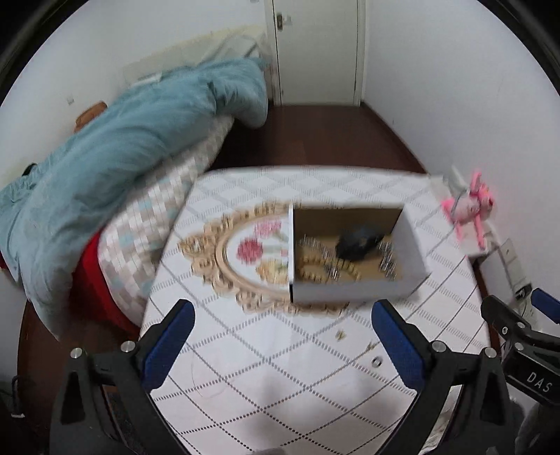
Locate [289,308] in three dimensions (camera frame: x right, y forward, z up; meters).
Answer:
(0.011, 0.282, -0.096)

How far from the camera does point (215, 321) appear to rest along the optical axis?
273 millimetres

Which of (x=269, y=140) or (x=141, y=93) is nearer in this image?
(x=141, y=93)

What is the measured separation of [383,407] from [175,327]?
0.267 m

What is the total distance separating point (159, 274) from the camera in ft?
1.053

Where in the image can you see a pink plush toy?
(471, 207)

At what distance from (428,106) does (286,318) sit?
134.3 cm

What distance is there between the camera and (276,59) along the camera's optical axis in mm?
1551

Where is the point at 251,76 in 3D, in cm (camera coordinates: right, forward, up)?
(-18.8, 105.7, 100.7)

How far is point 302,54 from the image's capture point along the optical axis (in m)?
1.503

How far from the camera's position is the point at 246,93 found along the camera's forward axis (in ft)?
2.502

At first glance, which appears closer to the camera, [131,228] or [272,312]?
[272,312]

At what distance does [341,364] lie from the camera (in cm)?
23.0

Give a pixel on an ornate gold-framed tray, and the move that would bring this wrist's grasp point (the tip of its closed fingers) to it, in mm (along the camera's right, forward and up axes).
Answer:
[224,259], offset (-92, 205, 0)

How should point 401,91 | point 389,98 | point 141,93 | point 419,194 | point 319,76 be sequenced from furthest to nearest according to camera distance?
point 319,76
point 389,98
point 401,91
point 141,93
point 419,194

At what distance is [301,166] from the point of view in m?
1.230

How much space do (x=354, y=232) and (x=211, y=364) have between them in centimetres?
26.7

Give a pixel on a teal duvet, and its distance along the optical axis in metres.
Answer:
(116,147), 0.318 metres

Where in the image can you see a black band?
(357, 243)

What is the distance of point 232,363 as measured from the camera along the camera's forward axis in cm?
23.8

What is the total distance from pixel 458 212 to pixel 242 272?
2.720 feet

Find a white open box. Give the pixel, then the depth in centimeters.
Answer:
(350, 292), 25.0 centimeters

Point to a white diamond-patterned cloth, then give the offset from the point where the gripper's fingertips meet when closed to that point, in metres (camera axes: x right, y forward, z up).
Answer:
[280,385], offset (-0.001, 0.088, -0.146)
